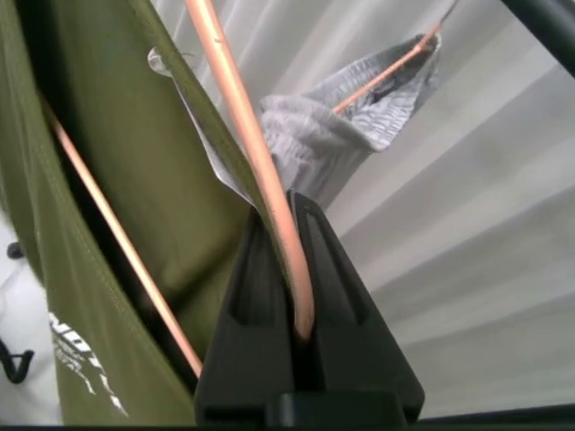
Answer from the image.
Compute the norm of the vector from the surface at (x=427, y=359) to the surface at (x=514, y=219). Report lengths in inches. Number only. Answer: 19.5
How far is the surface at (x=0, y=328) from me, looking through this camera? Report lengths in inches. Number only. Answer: 35.9
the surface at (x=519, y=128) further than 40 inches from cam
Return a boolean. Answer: False
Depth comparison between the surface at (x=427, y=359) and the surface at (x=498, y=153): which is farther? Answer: surface at (x=427, y=359)
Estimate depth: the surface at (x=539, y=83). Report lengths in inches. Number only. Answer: 30.9
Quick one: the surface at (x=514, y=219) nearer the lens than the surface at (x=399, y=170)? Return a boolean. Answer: True
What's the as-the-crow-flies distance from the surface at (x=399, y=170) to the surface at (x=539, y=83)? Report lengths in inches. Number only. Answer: 14.1
